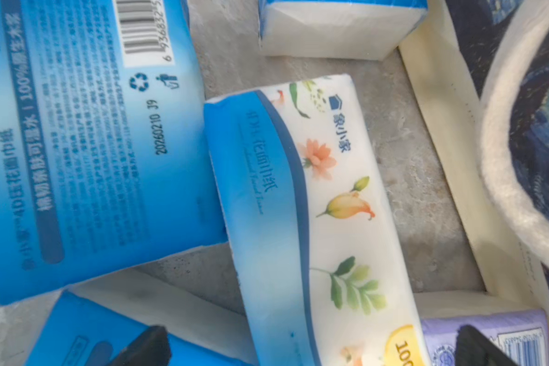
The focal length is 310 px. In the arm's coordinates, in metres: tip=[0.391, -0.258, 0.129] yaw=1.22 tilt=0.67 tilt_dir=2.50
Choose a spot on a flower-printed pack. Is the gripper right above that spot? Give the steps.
Flower-printed pack: at (317, 254)
Going straight down, the gripper lands at: (300, 316)
Error right in the picture ≈ 0.007 m
Error up in the picture ≈ 0.021 m
Picture right, in the arm's axes = (cos(yaw), sin(yaw)) = (cos(1.22), sin(1.22)) = (0.344, 0.939)
Picture up, in the arm's axes = (-sin(yaw), cos(yaw)) = (-0.939, 0.344)
Move = error right × picture right + error up × picture up = 0.007 × (0.344, 0.939) + 0.021 × (-0.939, 0.344) = (-0.017, 0.014) m
New position = tip + move = (0.391, -0.258) + (-0.017, 0.014) = (0.374, -0.244) m
Length of the move = √((-0.017)² + 0.014²) = 0.022 m
Lined up (within 0.02 m)? 0.022 ≥ 0.02, so no
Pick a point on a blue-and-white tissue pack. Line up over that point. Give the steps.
Blue-and-white tissue pack: at (83, 94)
Going straight down, the gripper lands at: (300, 316)
Error right in the picture ≈ -0.086 m
Error up in the picture ≈ 0.079 m
Picture right, in the arm's axes = (cos(yaw), sin(yaw)) = (cos(1.22), sin(1.22)) = (0.344, 0.939)
Picture up, in the arm's axes = (-sin(yaw), cos(yaw)) = (-0.939, 0.344)
Move = error right × picture right + error up × picture up = -0.086 × (0.344, 0.939) + 0.079 × (-0.939, 0.344) = (-0.104, -0.054) m
New position = tip + move = (0.391, -0.258) + (-0.104, -0.054) = (0.287, -0.312) m
Length of the move = √((-0.104)² + (-0.054)²) = 0.117 m
Lined up before moving (within 0.02 m)? 0.117 ≥ 0.02, so no
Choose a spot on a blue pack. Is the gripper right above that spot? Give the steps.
Blue pack: at (86, 333)
Going straight down, the gripper lands at: (300, 316)
Error right in the picture ≈ -0.080 m
Error up in the picture ≈ -0.007 m
Picture right, in the arm's axes = (cos(yaw), sin(yaw)) = (cos(1.22), sin(1.22)) = (0.344, 0.939)
Picture up, in the arm's axes = (-sin(yaw), cos(yaw)) = (-0.939, 0.344)
Move = error right × picture right + error up × picture up = -0.080 × (0.344, 0.939) + (-0.007) × (-0.939, 0.344) = (-0.021, -0.078) m
New position = tip + move = (0.391, -0.258) + (-0.021, -0.078) = (0.370, -0.336) m
Length of the move = √((-0.021)² + (-0.078)²) = 0.081 m
Lined up (within 0.02 m)? 0.081 ≥ 0.02, so no
